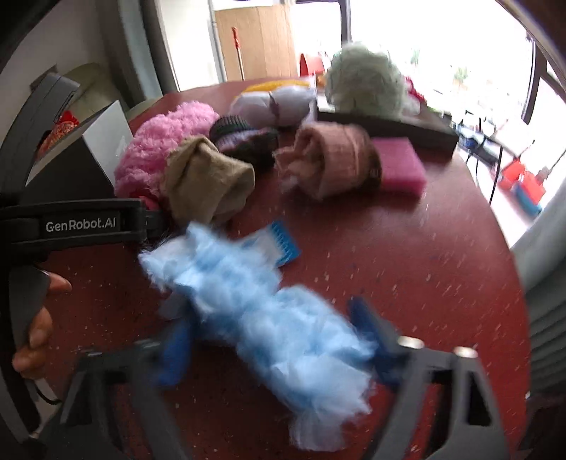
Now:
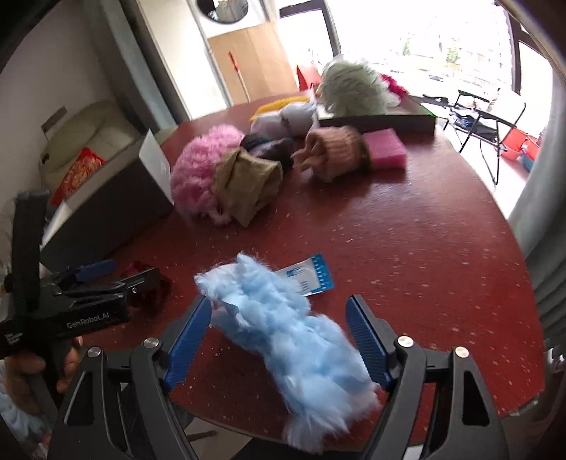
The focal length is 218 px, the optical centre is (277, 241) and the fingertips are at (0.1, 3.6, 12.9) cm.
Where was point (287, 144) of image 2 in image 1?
[270, 137]
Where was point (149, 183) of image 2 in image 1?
[94, 170]
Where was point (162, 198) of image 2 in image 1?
[108, 189]
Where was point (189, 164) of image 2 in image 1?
[137, 151]
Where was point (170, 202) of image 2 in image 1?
[115, 196]
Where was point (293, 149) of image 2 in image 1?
[277, 145]
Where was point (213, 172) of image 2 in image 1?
[165, 165]
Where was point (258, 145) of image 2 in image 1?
[232, 133]
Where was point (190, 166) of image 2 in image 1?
[138, 153]
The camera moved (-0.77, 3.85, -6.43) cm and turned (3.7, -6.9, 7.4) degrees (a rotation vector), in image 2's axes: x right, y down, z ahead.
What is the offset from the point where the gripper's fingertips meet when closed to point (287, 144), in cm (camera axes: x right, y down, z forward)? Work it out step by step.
Match in image 1: (270, 137)
Lens distortion: too large to triangulate
Depth: about 24.7 cm
Right of the camera: about 1.2 cm
Down from the camera: about -11.9 cm
From the fingertips = (right, down, depth) - fingertips = (1.2, -11.9, 24.7) - (0.1, 3.6, 12.9) = (1.1, -15.5, 11.8) cm
Between the fingers? no
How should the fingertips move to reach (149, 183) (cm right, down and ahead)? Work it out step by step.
Match in image 1: (94, 170)
Lens distortion: too large to triangulate
Depth: about 25.2 cm
Right of the camera: about -17.3 cm
Down from the camera: about -7.9 cm
From the fingertips = (right, down, depth) - fingertips = (-17.3, -7.9, 25.2) - (0.1, 3.6, 12.9) = (-17.4, -11.5, 12.3) cm
Between the fingers? no
